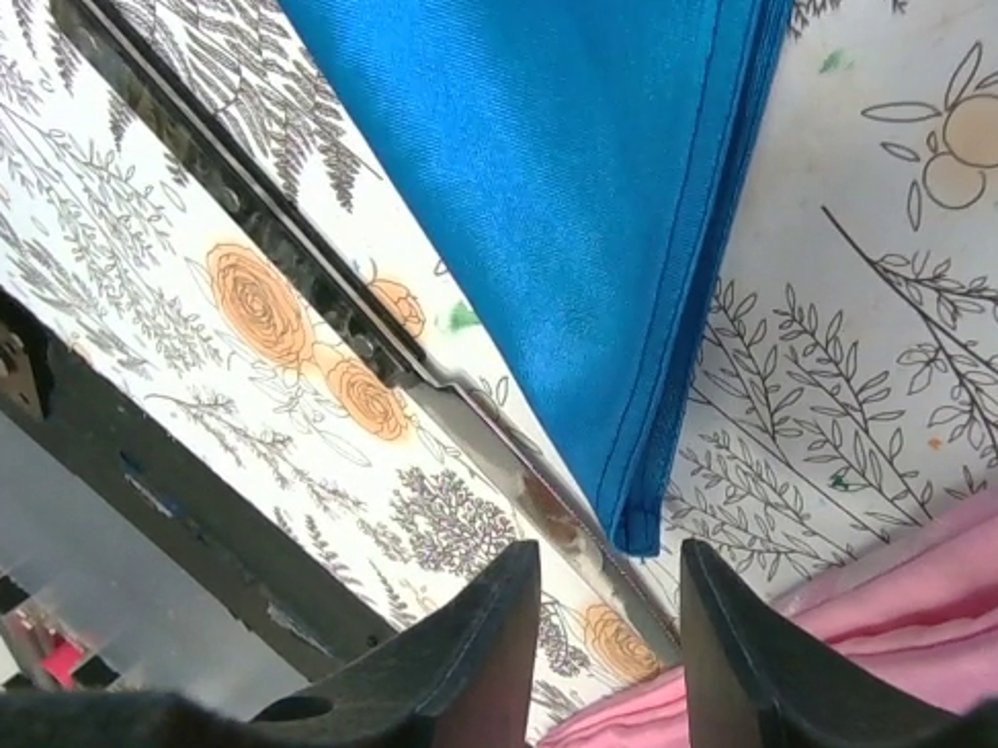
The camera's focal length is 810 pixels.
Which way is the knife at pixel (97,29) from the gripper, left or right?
Should be left.
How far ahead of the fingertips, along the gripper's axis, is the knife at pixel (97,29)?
That'd be 108 mm.
